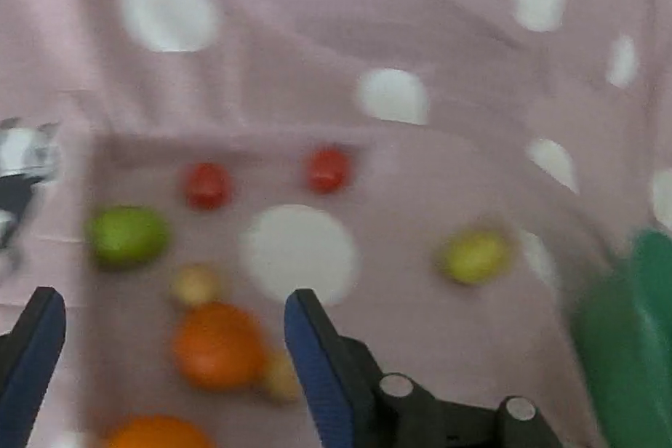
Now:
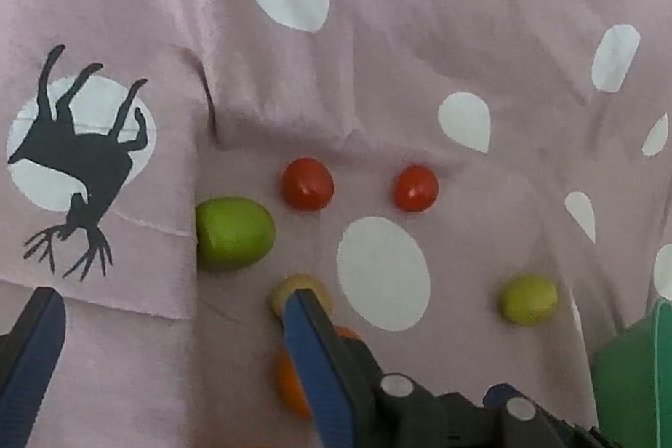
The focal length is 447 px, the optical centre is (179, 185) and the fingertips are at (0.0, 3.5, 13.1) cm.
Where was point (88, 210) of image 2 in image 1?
[11, 235]
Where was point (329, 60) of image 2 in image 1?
[218, 71]
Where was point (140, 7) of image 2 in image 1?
[37, 64]
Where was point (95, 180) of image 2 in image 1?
[16, 210]
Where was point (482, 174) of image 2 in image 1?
[414, 144]
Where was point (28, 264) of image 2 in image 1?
out of view
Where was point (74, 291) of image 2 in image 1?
[3, 298]
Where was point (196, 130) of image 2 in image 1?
[89, 157]
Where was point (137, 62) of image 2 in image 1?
[40, 110]
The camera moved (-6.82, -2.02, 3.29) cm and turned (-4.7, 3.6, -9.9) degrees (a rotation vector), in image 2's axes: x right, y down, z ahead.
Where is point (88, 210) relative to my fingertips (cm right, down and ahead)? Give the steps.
In image 1: (11, 235)
Lens distortion: too large to triangulate
Estimated depth ≈ 18.9 cm
Right of the camera = (x - centre x) × depth / focal length = (88 - 179) × 18.9 / 447 = -3.8 cm
Down from the camera = (y - centre y) × depth / focal length = (210 - 185) × 18.9 / 447 = 1.1 cm
From the fingertips = (right, down, depth) - fingertips = (-3.8, 1.1, 18.9) - (0.0, 3.5, 13.1) = (-3.8, -2.4, 5.8) cm
Is that point where the fingertips would close? no
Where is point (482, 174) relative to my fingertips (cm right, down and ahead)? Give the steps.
In image 1: (414, 144)
Lens distortion: too large to triangulate
Estimated depth ≈ 26.8 cm
Right of the camera ≈ 21.8 cm
Down from the camera ≈ -0.8 cm
From the fingertips = (right, down, depth) - fingertips = (21.8, -0.8, 26.8) - (0.0, 3.5, 13.1) = (21.8, -4.3, 13.7) cm
Is that point where the fingertips would close? no
